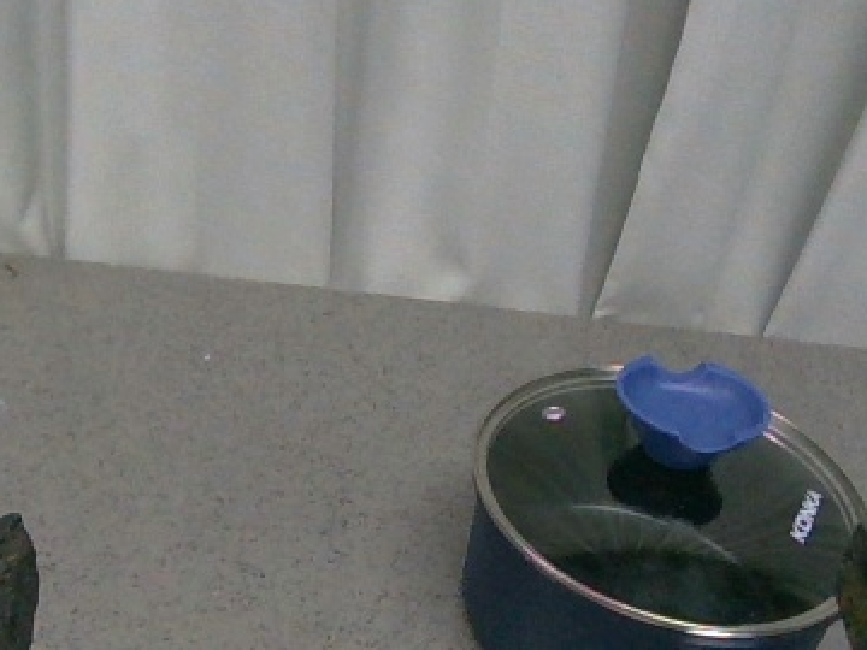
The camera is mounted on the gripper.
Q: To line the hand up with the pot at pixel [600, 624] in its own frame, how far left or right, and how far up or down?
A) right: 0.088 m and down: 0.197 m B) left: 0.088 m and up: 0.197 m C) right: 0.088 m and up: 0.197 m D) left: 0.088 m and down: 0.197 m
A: A)
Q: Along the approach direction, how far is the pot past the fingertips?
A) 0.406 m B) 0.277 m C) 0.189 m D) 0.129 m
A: C)
